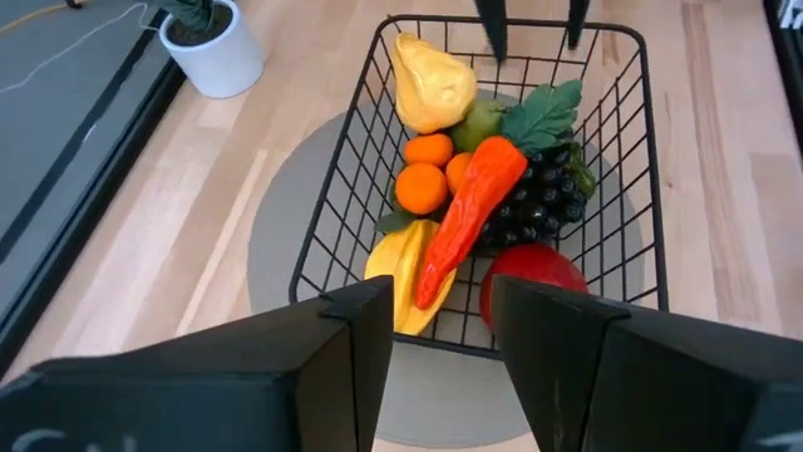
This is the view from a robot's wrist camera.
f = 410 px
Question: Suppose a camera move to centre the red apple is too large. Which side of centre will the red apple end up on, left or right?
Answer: left

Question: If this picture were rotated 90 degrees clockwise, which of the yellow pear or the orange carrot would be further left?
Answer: the orange carrot

